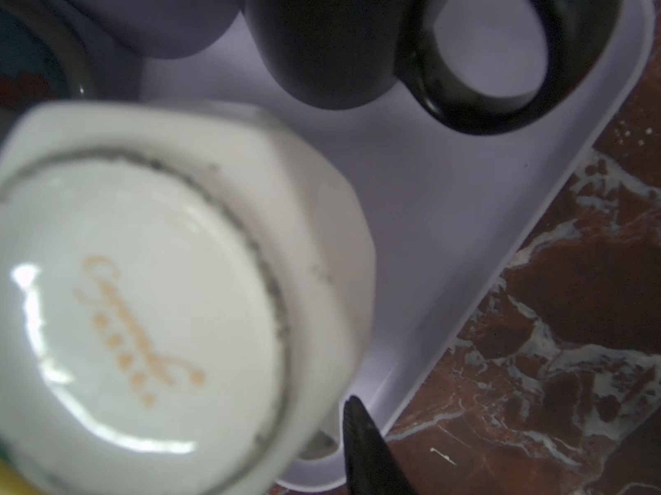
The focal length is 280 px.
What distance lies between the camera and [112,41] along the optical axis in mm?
128

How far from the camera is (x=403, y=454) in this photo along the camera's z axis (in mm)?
164

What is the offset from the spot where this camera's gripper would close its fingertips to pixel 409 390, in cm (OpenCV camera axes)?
(5.0, 1.6, 5.1)

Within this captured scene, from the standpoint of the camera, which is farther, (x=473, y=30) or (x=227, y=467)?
(x=473, y=30)

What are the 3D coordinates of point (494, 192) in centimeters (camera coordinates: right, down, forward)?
(7.8, -2.5, 14.5)

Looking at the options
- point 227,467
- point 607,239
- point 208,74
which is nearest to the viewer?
point 227,467

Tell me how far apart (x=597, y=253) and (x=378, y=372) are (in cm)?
12.2

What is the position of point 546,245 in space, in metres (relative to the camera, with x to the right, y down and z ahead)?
(0.106, -0.001, 0.153)

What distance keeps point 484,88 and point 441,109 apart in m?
0.04

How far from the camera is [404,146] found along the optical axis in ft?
0.46

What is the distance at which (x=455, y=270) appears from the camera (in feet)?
0.49

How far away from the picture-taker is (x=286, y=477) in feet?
0.50

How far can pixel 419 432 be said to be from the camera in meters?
0.16

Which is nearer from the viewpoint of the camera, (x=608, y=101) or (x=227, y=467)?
(x=227, y=467)

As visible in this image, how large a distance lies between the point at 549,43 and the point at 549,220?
0.11 metres

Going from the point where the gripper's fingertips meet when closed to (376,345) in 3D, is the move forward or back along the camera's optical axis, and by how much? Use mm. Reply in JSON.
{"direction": "forward", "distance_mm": 58}

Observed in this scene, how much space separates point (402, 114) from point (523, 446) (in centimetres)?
17.9

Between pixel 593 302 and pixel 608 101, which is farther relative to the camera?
pixel 593 302

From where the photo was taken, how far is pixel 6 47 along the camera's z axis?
0.09 meters

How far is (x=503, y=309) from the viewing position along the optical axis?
6.13 inches

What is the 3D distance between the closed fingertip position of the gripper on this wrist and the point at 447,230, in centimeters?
10.5

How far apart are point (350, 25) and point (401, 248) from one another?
0.09 m

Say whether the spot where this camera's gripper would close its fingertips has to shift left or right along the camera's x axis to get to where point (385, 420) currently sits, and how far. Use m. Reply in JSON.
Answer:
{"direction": "right", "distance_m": 0.039}

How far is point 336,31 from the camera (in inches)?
3.25

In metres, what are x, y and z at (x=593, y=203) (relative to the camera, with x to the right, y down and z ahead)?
(0.125, -0.020, 0.151)

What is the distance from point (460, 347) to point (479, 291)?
35 mm

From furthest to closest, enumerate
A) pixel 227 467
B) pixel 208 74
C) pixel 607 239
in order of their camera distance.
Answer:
pixel 607 239 > pixel 208 74 > pixel 227 467
